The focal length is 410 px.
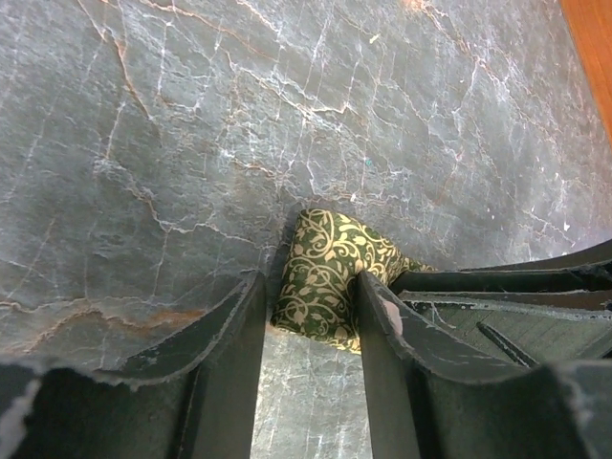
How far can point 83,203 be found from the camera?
0.118m

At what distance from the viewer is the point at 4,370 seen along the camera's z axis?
0.034m

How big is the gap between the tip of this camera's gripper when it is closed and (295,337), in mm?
30

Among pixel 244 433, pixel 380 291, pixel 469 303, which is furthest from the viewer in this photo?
pixel 469 303

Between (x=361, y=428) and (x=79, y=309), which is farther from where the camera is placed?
(x=361, y=428)

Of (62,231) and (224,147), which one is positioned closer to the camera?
(62,231)

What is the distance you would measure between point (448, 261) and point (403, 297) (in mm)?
75

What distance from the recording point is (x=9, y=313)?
0.108 metres

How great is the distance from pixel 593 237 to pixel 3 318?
42.9 centimetres

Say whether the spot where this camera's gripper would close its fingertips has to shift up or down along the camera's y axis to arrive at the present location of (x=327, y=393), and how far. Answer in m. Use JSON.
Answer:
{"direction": "down", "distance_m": 0.052}

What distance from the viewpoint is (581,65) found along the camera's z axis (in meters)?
0.332

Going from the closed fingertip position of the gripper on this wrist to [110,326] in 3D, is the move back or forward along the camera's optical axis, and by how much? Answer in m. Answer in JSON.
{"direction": "back", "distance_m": 0.026}

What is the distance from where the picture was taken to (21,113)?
10.8 centimetres

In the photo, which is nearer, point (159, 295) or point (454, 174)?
point (159, 295)

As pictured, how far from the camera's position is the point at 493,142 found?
0.252m

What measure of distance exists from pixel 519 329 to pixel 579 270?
0.136 ft

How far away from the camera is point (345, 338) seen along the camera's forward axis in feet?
0.485

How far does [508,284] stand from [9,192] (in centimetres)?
17.7

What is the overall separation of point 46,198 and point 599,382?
12.5 centimetres

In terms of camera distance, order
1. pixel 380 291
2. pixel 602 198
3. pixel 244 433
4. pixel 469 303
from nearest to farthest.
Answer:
1. pixel 244 433
2. pixel 380 291
3. pixel 469 303
4. pixel 602 198

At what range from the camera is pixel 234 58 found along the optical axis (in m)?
0.144

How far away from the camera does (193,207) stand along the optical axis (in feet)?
0.451

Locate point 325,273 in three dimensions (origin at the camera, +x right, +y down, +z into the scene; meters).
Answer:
(0.007, 0.015, 0.144)

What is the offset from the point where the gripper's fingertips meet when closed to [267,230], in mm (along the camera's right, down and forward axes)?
(-16, -18, 6)

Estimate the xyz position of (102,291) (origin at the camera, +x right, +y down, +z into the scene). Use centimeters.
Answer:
(-5.9, 1.8, 12.2)

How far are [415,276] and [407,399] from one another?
118 millimetres

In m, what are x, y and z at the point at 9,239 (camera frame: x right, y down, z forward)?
(-0.077, 0.003, 0.108)
